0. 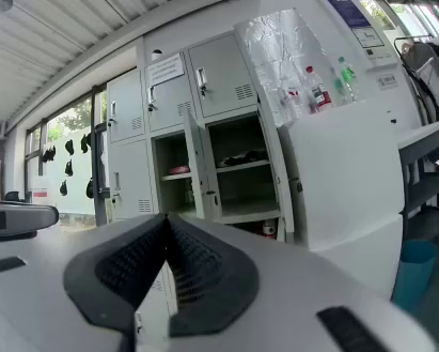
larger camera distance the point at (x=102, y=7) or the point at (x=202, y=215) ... The point at (x=102, y=7)
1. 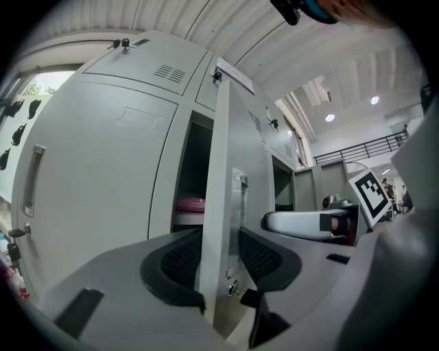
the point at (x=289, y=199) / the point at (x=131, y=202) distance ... 62.1 centimeters
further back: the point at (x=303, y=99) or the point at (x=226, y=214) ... The point at (x=303, y=99)
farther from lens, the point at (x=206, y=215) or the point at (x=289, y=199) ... The point at (x=289, y=199)
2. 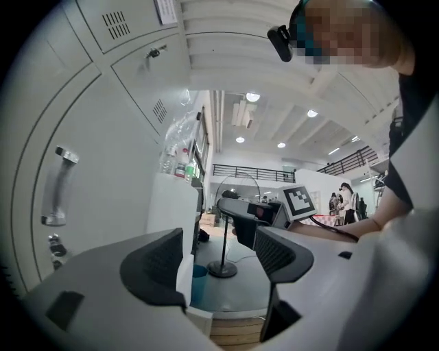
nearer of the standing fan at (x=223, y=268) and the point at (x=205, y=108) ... The standing fan at (x=223, y=268)
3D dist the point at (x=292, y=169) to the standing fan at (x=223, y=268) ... 787.6 centimeters
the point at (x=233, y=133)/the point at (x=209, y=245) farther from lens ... The point at (x=233, y=133)
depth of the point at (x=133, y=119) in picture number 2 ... 19.5 centimeters
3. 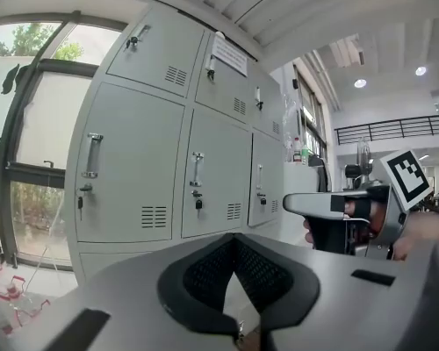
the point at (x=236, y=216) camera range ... 51.5 centimeters
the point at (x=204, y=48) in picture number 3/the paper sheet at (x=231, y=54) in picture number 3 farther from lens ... The paper sheet at (x=231, y=54) in picture number 3
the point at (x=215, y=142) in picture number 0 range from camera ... 105.5 centimeters
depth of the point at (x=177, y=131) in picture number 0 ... 74.0 centimeters
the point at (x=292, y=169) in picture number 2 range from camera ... 665.4 centimeters
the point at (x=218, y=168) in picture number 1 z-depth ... 9.3 centimeters
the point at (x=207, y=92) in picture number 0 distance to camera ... 70.5 centimeters
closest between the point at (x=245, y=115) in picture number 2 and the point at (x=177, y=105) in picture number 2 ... The point at (x=177, y=105) in picture number 2
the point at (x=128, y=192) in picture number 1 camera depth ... 10.7 centimeters
